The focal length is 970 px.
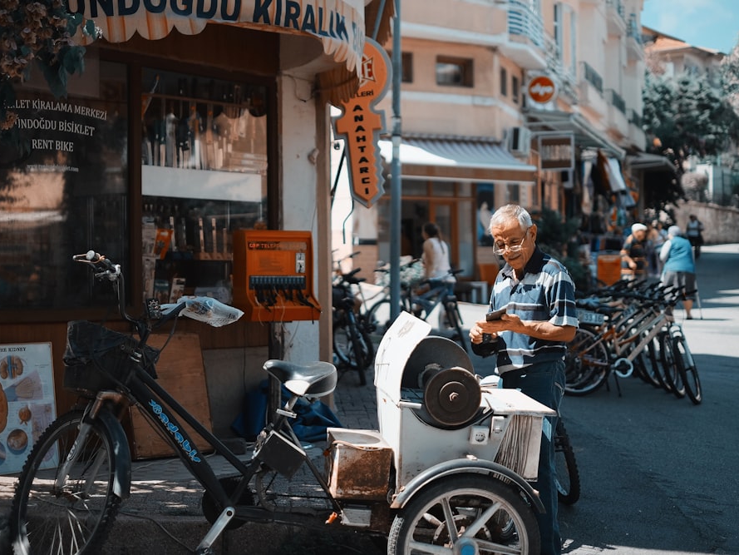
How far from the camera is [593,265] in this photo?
24.8 metres

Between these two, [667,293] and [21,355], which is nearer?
[21,355]

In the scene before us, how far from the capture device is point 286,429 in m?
4.62

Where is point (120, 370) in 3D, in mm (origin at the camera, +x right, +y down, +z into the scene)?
(-1146, 429, 4473)

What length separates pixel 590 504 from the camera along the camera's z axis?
6248 millimetres

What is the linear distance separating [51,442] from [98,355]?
0.49m

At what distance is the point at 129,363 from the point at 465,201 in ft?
68.5

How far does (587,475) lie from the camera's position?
698 centimetres

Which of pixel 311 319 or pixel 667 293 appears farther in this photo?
pixel 667 293

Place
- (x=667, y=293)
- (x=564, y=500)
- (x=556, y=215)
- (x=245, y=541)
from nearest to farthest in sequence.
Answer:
(x=245, y=541)
(x=564, y=500)
(x=667, y=293)
(x=556, y=215)

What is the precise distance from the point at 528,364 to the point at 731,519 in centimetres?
207

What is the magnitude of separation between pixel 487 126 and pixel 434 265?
11.0 metres

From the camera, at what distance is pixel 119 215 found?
725cm

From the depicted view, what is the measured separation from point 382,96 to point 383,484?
536 centimetres

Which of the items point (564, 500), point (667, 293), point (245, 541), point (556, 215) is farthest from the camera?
point (556, 215)

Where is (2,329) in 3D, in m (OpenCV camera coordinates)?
(-2.48, 0.35, 6.57)

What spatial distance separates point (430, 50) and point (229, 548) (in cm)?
2014

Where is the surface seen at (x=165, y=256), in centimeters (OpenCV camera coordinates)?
(-162, -16, 767)

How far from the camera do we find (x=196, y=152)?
7858 millimetres

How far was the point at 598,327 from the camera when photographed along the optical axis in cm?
1035

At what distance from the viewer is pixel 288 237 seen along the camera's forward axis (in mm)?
7610

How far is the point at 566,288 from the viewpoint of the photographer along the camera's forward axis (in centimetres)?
479
